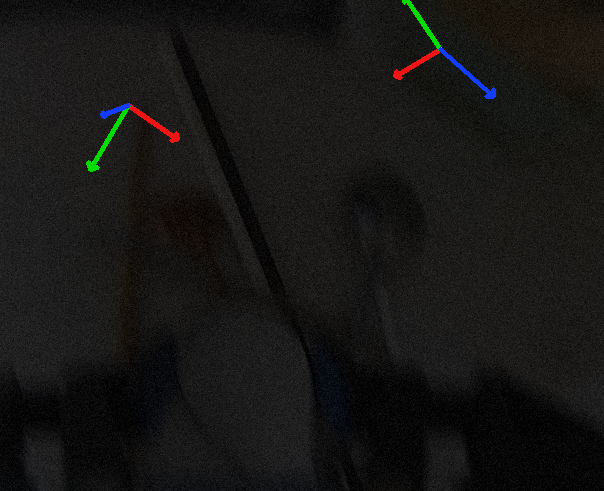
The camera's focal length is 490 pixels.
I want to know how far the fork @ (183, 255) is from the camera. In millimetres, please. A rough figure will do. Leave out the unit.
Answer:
188
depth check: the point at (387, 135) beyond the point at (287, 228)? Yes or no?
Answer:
Yes
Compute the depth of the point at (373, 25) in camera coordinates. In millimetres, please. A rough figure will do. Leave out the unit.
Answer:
303
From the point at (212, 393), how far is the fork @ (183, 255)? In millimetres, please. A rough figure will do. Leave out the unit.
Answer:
60
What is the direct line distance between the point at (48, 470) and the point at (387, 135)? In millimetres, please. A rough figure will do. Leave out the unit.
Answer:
221
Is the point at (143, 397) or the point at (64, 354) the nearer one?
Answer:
point at (143, 397)
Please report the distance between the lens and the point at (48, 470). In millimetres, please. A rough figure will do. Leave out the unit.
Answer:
137
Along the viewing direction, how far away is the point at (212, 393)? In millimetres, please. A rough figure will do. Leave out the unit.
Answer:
151
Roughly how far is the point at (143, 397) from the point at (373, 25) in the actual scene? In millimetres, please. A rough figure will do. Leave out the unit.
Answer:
283
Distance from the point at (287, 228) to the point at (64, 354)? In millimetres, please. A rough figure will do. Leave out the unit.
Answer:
104
